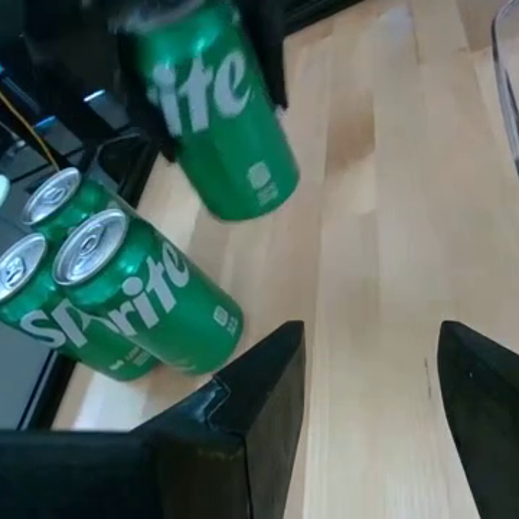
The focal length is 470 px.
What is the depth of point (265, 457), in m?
0.07
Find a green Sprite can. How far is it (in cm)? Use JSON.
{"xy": [19, 290], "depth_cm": 28.7}
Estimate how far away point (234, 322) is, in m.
0.33
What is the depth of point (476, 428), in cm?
8.3
